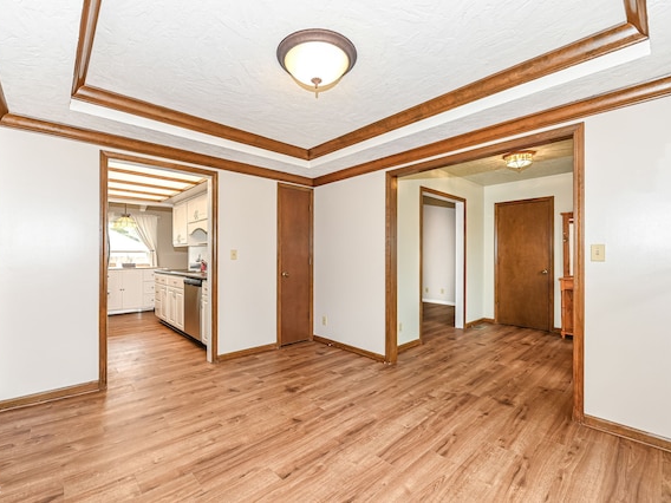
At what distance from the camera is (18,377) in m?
2.42

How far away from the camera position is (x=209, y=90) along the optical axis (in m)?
2.34

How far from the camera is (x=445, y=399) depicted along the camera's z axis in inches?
109

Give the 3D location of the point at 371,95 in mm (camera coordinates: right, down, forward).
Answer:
(284, -1253, 2490)

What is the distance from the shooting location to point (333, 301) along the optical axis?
4.34 meters

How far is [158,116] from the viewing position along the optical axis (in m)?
2.64

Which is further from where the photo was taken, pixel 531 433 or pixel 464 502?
pixel 531 433

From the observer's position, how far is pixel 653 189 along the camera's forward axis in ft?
7.03

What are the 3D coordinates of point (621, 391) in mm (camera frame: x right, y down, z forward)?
(2008, 984, 2250)

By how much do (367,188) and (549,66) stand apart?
2142mm

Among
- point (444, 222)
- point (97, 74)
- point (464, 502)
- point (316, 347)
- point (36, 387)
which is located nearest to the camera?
point (464, 502)

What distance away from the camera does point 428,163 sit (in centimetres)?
330

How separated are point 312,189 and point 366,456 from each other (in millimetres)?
3532

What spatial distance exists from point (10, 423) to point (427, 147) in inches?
166

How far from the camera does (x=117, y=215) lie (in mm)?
6823

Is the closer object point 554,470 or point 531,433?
point 554,470

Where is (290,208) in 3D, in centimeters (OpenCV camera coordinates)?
(-65, -61, 437)

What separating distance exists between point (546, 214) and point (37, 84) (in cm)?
642

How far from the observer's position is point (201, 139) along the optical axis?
2.98 m

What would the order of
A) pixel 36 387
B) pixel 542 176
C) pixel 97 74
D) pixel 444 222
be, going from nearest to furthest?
pixel 97 74
pixel 36 387
pixel 542 176
pixel 444 222

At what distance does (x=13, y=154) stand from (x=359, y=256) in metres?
3.44

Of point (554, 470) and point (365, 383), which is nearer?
point (554, 470)

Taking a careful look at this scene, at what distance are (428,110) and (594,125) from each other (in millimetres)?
1196
